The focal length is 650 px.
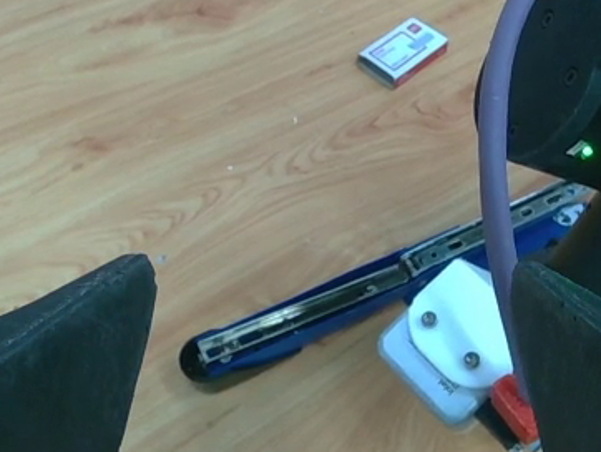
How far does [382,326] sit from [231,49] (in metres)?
0.258

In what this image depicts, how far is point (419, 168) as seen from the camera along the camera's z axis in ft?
1.512

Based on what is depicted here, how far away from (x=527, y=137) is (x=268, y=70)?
1.089 ft

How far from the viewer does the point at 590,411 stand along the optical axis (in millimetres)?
107

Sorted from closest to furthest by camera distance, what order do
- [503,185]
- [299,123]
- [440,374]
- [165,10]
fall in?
1. [503,185]
2. [440,374]
3. [299,123]
4. [165,10]

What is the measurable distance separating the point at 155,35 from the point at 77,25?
0.064 meters

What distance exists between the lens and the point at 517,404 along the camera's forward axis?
0.199 m

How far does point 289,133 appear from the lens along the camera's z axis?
471mm

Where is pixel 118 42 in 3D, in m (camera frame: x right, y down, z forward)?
(-0.144, -0.146, 0.512)

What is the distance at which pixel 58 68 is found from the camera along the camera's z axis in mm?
494

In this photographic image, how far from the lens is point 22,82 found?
19.06 inches

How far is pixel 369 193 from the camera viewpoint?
44.7cm

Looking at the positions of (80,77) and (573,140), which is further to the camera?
(80,77)

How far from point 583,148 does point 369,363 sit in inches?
8.59

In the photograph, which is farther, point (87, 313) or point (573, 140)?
point (573, 140)

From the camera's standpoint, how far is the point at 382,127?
0.480 m

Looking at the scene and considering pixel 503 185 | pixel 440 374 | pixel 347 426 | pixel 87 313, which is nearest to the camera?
pixel 87 313

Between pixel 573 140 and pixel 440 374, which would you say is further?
pixel 440 374

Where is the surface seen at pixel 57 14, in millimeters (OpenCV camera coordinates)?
(-198, -173, 526)

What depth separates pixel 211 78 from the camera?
0.496 m

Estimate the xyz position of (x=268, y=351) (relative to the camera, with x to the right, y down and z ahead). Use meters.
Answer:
(-0.017, 0.069, 0.363)

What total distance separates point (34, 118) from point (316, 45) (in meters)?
0.223

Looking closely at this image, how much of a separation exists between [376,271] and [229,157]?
138 millimetres
